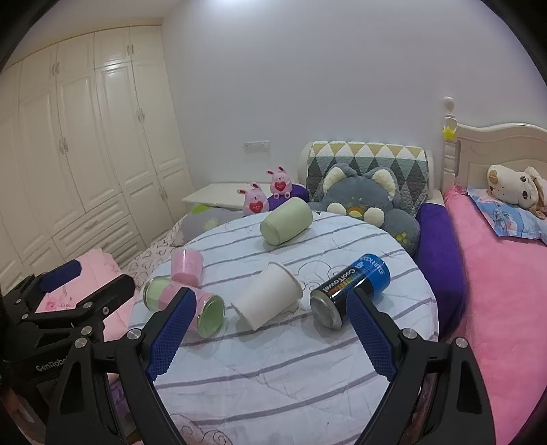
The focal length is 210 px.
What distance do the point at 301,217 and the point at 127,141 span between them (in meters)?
1.867

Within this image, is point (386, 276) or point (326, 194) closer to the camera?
point (386, 276)

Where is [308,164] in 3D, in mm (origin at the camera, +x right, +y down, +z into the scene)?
(216, -395, 1127)

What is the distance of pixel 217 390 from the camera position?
8.02 inches

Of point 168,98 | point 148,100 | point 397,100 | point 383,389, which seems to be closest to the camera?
point 383,389

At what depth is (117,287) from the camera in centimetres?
11.4

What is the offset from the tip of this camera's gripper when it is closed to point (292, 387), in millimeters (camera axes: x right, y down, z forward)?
(25, 141, 68)

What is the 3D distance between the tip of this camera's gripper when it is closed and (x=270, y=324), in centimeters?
18.5

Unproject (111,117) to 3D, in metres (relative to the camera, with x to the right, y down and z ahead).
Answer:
(-1.392, -1.024, 1.245)

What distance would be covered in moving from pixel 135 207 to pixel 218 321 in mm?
1850

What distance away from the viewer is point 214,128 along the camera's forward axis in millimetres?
1617

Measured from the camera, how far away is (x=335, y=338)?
0.246 metres

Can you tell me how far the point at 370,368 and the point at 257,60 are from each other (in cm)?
161.7

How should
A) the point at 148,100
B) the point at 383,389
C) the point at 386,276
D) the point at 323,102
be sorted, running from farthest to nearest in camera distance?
the point at 148,100 → the point at 323,102 → the point at 386,276 → the point at 383,389

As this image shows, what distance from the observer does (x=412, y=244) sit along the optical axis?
0.683 meters

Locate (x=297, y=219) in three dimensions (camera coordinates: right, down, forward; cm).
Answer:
(5.9, -3.2, 45.1)

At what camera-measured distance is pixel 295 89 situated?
3.571ft

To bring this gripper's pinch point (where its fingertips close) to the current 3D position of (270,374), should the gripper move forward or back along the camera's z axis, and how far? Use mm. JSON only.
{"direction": "forward", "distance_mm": 89}

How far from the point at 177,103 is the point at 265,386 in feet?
7.529

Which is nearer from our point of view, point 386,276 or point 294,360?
point 294,360

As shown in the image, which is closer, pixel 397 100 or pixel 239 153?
pixel 397 100

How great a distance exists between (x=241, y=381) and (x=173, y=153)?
2.172 m

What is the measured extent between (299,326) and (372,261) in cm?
13.8

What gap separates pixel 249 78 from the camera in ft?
3.903

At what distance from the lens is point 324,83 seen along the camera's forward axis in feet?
3.174

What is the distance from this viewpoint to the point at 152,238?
6.188 feet

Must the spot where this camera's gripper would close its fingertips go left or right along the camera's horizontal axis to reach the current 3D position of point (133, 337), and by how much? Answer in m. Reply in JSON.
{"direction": "left", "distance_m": 0.057}
